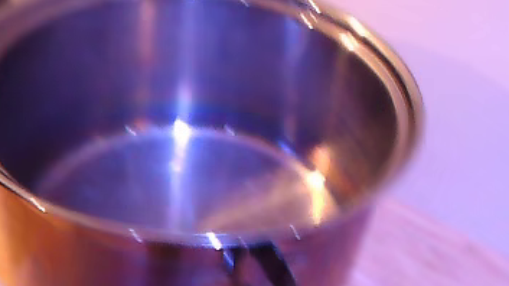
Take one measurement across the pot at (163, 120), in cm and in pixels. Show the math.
Physical span ≈ 22.0 cm
Edge pixels: (6, 227), (410, 76)
Apparent span = sqrt((410 - 6)^2 + (227 - 76)^2) = 431 px
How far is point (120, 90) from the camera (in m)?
0.437
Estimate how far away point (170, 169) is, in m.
0.446
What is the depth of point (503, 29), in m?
0.455
